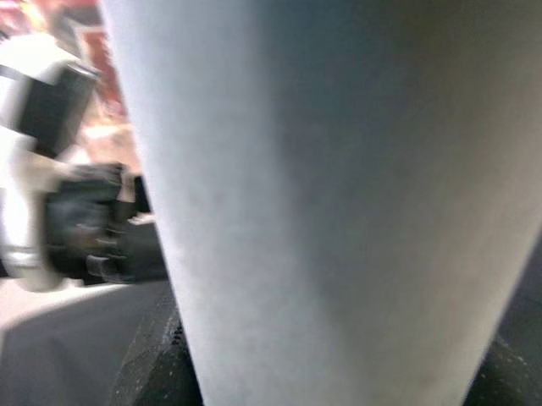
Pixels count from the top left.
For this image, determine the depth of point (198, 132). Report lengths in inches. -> around 1.7 inches
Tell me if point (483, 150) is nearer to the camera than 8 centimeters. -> yes
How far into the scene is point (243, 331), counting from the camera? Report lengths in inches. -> around 2.2 inches
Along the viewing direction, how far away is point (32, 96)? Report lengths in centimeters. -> around 13.9 centimeters
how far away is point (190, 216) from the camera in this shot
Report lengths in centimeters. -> around 5.0 centimeters
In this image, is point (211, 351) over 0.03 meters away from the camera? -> yes
